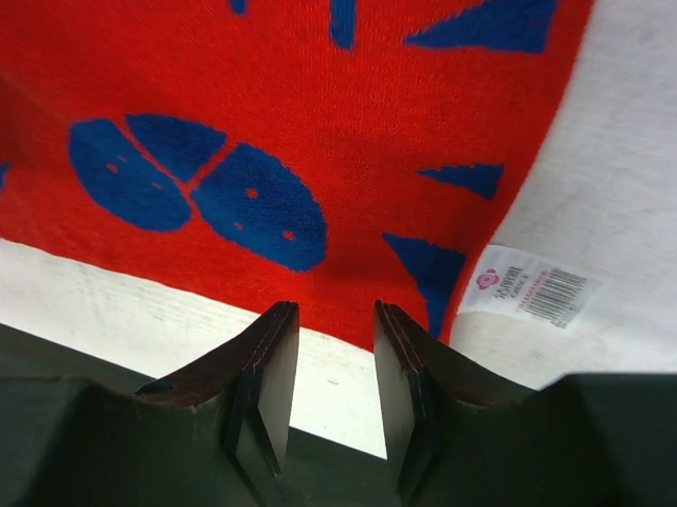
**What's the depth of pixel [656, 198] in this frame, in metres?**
0.126

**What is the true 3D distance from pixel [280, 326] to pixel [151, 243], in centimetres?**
11.0

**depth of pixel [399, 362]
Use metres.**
0.093

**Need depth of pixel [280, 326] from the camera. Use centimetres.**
11.3

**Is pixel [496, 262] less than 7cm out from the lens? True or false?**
False.

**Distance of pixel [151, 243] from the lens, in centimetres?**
19.3

